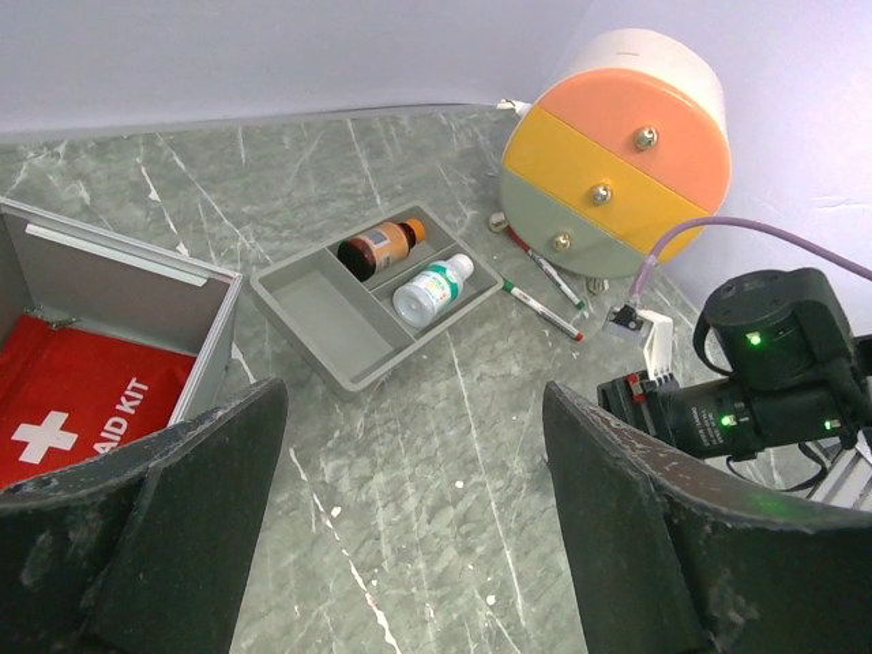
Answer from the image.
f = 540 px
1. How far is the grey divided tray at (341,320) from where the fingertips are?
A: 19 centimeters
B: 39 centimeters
B
